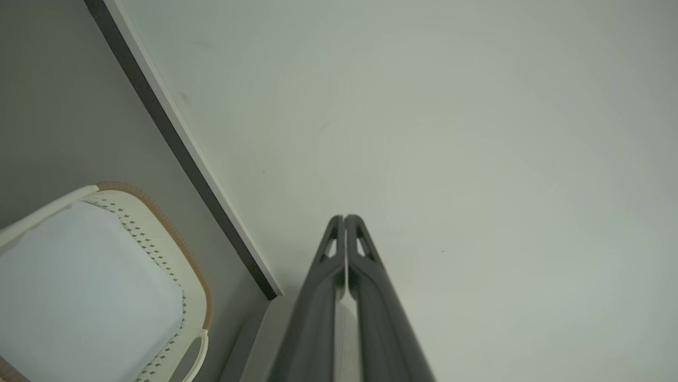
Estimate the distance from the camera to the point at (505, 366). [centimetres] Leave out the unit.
102.6
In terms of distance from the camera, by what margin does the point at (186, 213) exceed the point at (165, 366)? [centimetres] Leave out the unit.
23.4
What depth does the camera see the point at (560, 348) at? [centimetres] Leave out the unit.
91.0
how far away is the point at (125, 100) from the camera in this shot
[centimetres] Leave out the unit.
51.4
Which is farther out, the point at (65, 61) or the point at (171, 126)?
point at (171, 126)
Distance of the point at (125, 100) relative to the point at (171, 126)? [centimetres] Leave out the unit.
9.5
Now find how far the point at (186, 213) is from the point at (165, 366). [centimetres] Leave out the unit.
34.5
